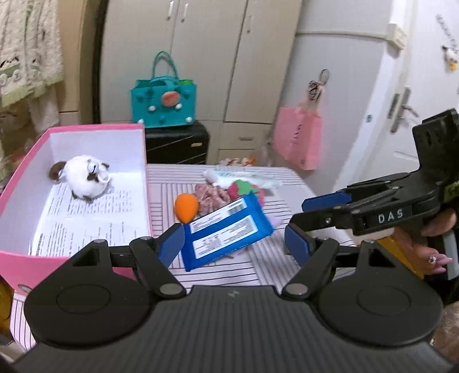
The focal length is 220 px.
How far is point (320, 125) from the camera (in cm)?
91.8
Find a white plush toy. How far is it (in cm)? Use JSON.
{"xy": [86, 175], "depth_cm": 29.9}
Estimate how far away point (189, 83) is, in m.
0.990
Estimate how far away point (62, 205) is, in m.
0.293
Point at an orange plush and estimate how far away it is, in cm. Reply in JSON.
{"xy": [187, 203], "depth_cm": 34.0}
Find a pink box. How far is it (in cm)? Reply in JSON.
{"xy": [118, 145], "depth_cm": 37.4}
